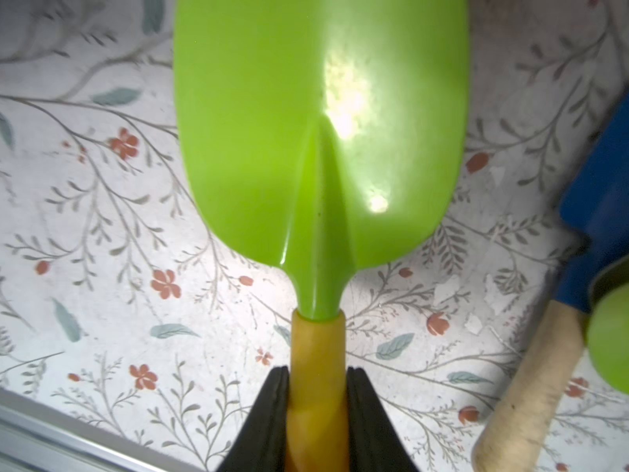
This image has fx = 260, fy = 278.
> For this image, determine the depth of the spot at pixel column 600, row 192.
Approx. 116mm
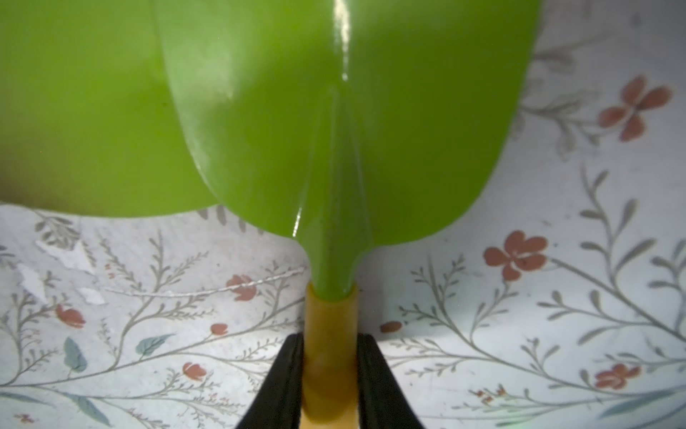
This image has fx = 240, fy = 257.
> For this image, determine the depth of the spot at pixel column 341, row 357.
Approx. 81mm
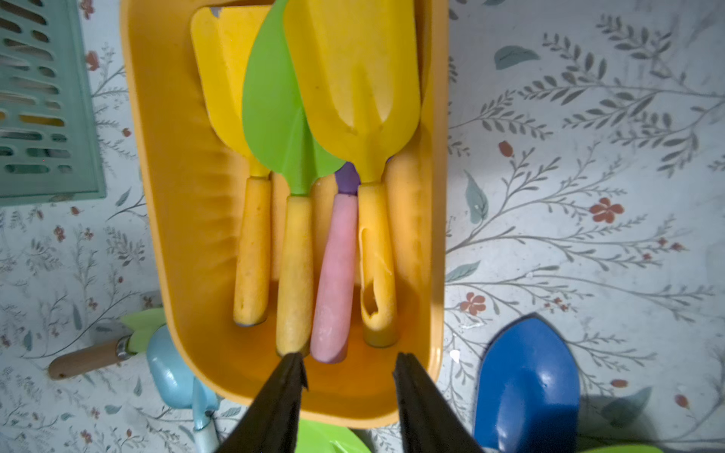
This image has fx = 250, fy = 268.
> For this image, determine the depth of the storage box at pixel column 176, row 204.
Approx. 167mm
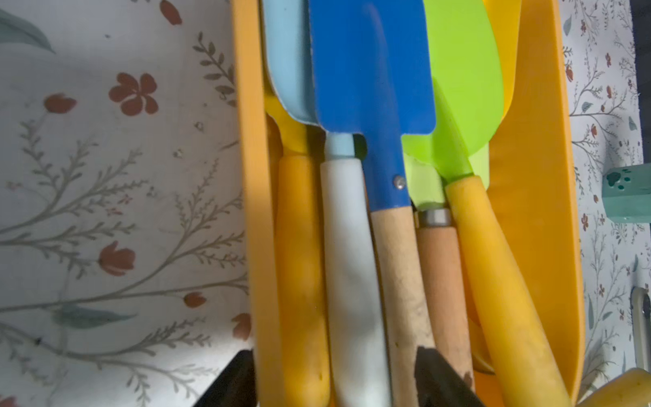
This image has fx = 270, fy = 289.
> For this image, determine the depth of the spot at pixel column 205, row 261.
Approx. 117mm
